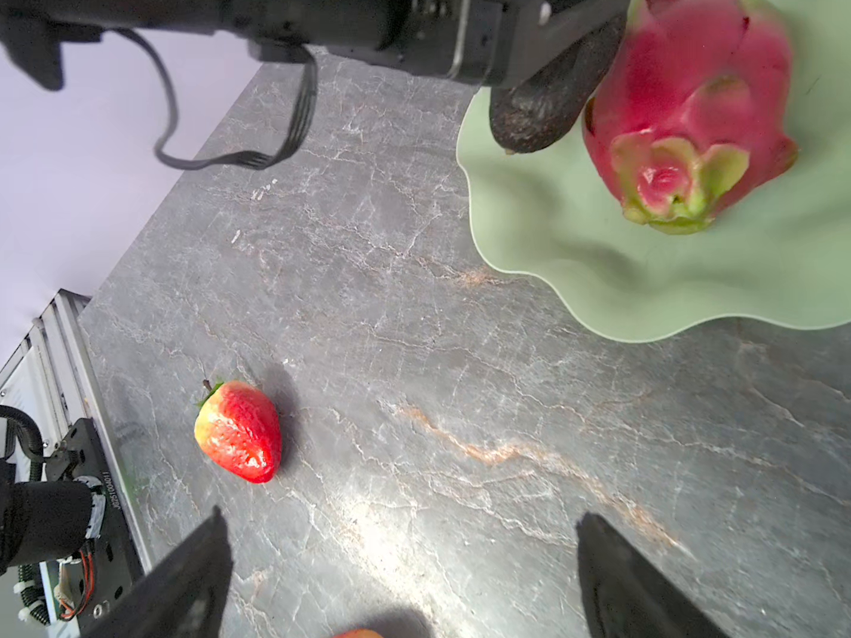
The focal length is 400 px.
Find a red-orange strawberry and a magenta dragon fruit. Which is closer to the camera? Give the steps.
Red-orange strawberry: at (238, 425), depth ≈ 29.4 cm
Magenta dragon fruit: at (685, 138), depth ≈ 17.5 cm
Comparison: 17.5 < 29.4
Closer: magenta dragon fruit
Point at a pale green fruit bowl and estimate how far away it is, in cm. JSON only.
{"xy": [824, 241], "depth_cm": 17.8}
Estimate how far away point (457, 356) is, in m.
0.279
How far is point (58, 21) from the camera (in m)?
0.099
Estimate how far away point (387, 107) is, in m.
0.386
